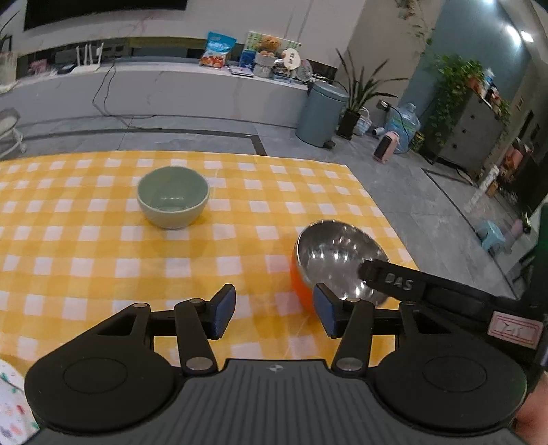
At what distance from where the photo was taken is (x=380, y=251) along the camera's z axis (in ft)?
1.002

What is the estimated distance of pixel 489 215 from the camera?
78.93 inches

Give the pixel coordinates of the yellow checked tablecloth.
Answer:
(85,239)

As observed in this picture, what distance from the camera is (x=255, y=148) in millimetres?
1362

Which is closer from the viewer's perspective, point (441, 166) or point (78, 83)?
point (78, 83)

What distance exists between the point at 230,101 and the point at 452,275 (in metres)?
1.655

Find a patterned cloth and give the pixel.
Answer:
(10, 403)

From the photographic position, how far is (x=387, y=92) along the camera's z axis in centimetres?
190.0

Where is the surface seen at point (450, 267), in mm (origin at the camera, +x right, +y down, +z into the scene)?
(955, 209, 1139)

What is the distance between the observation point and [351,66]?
164.9cm

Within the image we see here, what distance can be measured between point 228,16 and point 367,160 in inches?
55.51

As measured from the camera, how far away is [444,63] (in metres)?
1.634

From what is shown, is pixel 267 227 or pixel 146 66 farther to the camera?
pixel 146 66

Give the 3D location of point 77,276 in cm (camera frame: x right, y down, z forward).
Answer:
(-23.8, 5.8, 23.4)

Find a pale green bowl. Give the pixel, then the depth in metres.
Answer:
[172, 196], 0.346 metres

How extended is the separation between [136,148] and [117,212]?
98.4 cm

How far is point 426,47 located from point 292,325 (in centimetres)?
252.3

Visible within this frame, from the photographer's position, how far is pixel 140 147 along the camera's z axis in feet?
3.647

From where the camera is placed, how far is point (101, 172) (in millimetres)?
359

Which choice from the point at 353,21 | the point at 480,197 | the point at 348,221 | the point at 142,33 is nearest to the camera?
the point at 348,221
